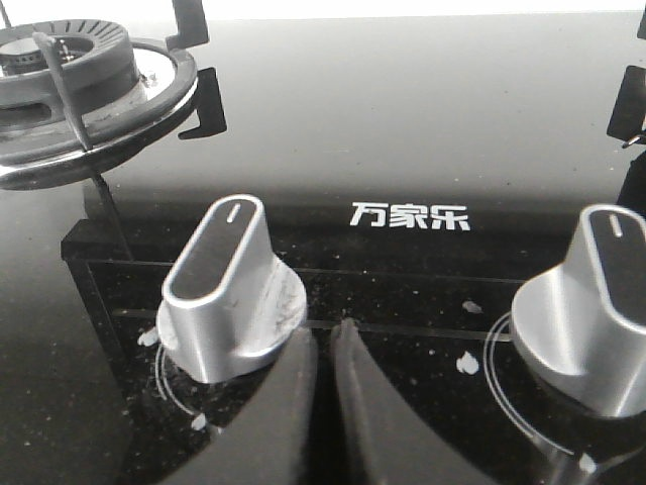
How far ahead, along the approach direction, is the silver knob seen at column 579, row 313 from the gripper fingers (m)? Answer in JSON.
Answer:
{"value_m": 0.009}
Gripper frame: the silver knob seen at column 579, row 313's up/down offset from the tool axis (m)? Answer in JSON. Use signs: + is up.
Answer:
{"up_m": 0.008}
